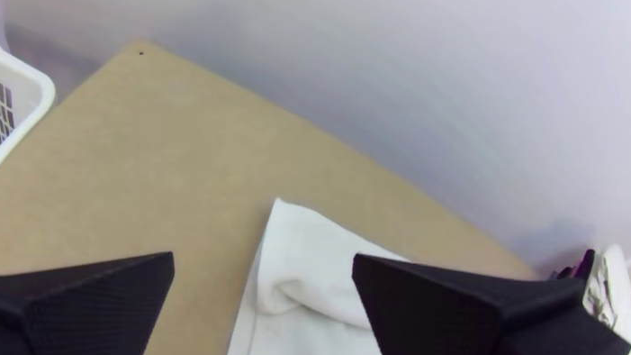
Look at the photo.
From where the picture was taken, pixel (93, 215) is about 210 mm away.
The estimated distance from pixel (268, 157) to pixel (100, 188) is 185 mm.
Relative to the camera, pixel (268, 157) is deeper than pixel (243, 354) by 132 mm.
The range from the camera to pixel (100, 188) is 225 mm.
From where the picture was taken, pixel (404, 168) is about 521 mm away.
